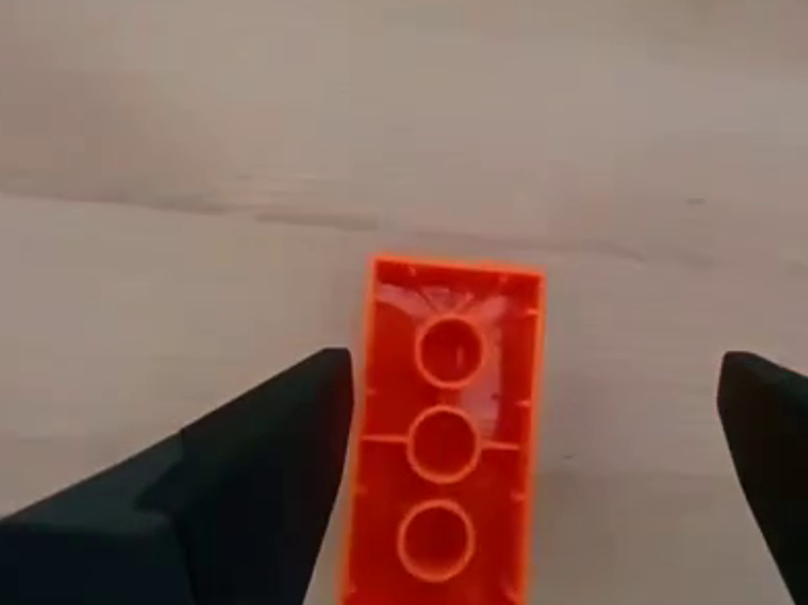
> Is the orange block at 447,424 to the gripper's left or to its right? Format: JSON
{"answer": "left"}
